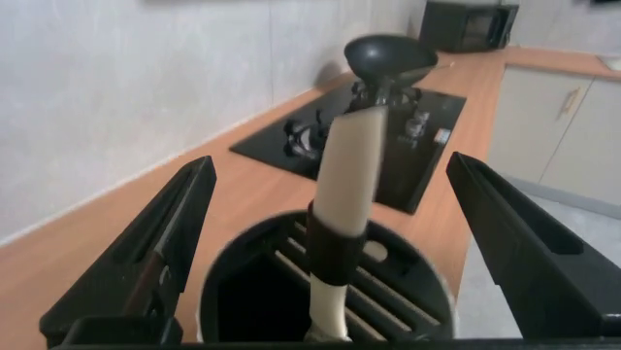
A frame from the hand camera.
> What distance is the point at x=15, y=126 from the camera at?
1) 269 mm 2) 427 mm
2
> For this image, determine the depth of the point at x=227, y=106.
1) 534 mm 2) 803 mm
2
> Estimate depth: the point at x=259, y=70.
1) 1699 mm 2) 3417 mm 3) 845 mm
3
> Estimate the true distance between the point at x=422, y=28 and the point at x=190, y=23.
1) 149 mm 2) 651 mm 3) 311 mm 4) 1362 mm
4
